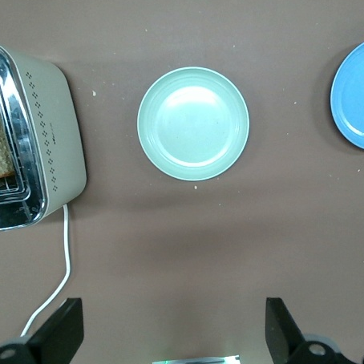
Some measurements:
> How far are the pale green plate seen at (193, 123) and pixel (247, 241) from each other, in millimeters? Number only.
256
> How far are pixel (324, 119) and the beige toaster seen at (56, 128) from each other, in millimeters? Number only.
460
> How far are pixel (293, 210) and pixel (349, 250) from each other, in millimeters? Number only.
148
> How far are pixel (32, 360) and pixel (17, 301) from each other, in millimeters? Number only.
675
